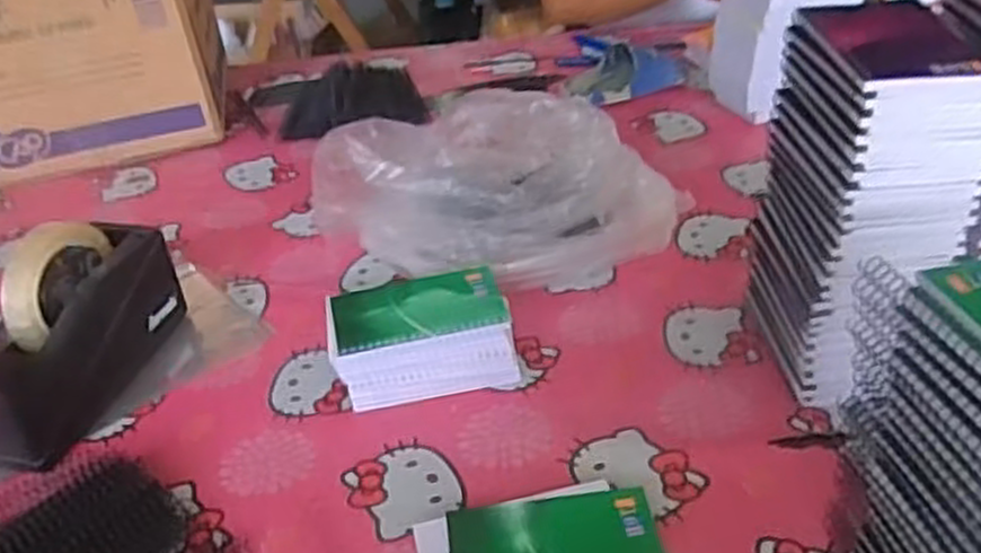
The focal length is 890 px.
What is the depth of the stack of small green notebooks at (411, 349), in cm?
68.8
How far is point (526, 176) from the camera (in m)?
0.76
